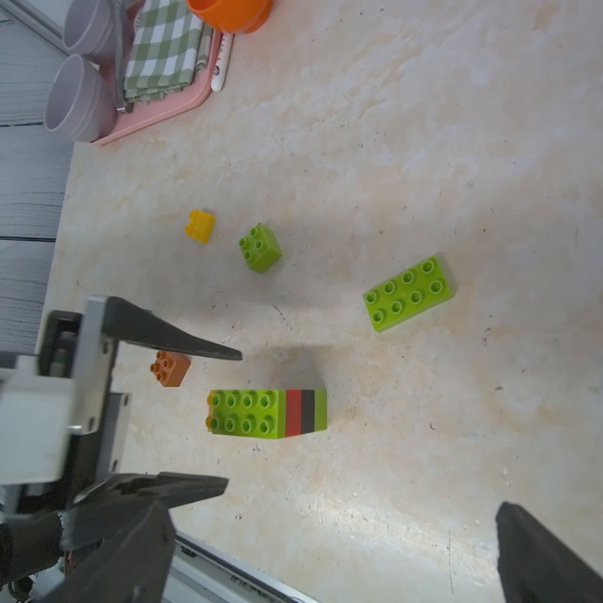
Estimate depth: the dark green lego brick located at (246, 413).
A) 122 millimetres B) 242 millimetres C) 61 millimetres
B
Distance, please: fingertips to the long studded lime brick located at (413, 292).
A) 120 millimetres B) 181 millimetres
B
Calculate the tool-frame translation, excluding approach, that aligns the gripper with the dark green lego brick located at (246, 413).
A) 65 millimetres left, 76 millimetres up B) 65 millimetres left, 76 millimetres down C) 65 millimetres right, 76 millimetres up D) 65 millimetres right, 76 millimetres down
B
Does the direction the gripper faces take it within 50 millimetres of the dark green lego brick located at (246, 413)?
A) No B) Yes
A
